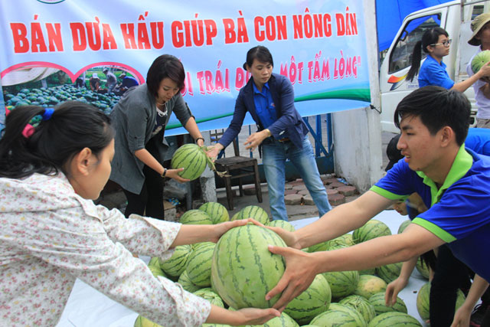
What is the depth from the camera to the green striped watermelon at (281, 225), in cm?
325.2
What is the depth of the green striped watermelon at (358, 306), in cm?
253.9
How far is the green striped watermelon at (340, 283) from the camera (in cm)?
270.5
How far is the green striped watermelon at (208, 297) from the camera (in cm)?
258.7
